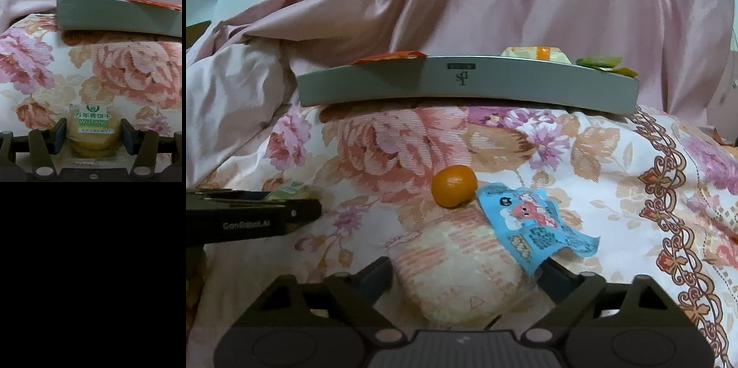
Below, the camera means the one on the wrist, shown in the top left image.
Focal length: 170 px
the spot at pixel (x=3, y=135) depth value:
8.8 centimeters
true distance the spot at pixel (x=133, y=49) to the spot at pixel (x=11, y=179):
19.9 centimeters
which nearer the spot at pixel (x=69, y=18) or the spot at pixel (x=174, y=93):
the spot at pixel (x=69, y=18)
